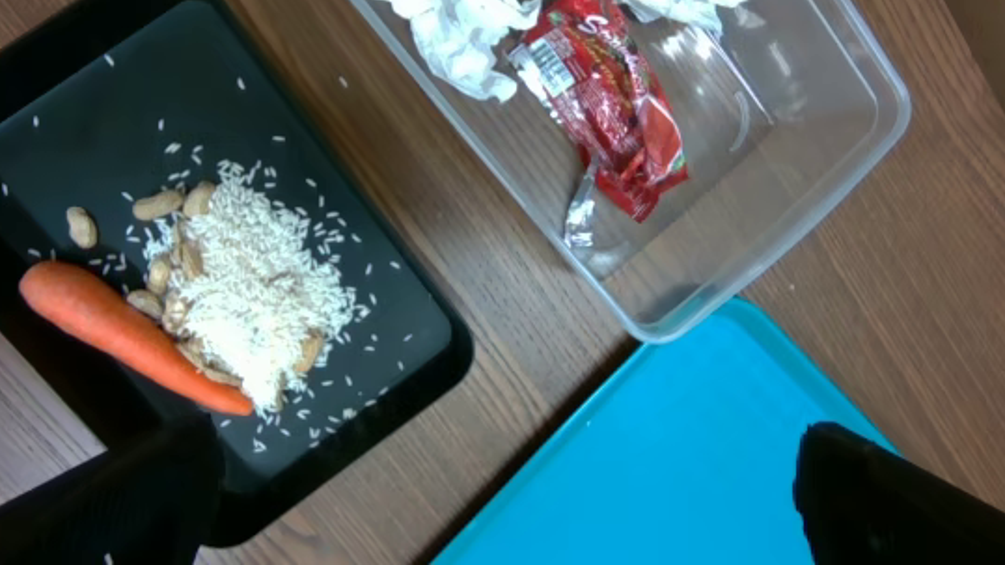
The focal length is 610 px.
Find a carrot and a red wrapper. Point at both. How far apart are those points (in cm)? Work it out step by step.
Carrot: at (68, 295), depth ≈ 30.7 cm
Red wrapper: at (580, 62), depth ≈ 34.6 cm
Gap in the image plane ≈ 29.6 cm
Depth gap = 34.6 - 30.7 = 3.9 cm
Distance = √(gap in the image plane² + depth gap²) = √(29.6² + 3.9²) = 29.9 cm
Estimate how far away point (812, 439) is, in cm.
9.2
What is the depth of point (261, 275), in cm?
33.8
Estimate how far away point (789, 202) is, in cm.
40.2
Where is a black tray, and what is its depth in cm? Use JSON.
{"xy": [43, 125], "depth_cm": 32.3}
